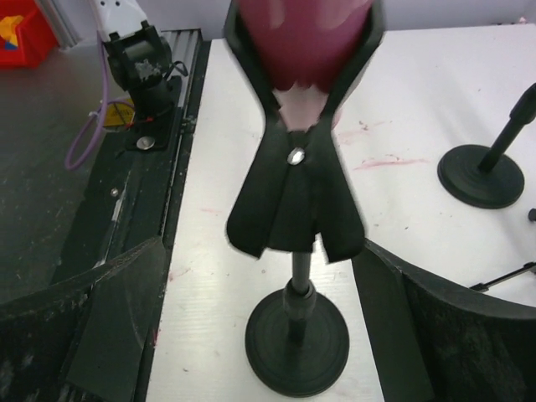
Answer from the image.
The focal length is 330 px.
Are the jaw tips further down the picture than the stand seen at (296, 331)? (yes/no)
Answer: No.
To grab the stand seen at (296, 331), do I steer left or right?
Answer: Right.
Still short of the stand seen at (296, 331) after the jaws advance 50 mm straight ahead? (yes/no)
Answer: No.
